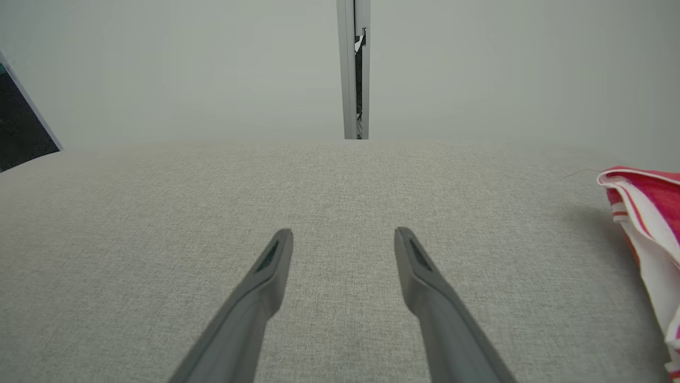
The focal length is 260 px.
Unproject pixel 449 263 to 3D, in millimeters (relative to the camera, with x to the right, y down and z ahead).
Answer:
(82, 38, 197)

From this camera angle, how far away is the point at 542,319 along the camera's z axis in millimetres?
163

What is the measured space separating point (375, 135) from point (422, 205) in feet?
1.652

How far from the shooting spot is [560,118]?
614mm

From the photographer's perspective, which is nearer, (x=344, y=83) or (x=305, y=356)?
(x=305, y=356)

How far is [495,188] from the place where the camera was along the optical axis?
276 millimetres

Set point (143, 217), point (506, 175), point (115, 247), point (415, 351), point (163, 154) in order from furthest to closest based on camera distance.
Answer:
point (163, 154), point (506, 175), point (143, 217), point (115, 247), point (415, 351)

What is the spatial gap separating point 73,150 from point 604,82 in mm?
1110

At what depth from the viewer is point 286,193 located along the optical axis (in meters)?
0.280

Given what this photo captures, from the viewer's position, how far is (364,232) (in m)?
0.226

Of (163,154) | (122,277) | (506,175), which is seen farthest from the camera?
(163,154)

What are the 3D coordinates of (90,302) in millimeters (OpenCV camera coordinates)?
(-184, 66, 185)

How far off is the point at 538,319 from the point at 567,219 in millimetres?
125

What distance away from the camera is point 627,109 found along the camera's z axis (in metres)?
0.578

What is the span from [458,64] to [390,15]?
18.3 centimetres

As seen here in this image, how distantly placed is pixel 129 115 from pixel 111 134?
0.372 ft

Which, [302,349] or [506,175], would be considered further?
[506,175]

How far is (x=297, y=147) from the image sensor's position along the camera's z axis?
1.320 ft

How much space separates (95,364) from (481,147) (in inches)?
18.20

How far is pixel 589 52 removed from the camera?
0.528m

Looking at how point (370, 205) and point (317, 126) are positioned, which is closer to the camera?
point (370, 205)

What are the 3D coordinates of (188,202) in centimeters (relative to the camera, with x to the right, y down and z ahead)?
(-15.9, -1.0, 27.4)

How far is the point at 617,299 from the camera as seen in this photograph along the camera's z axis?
0.560 ft
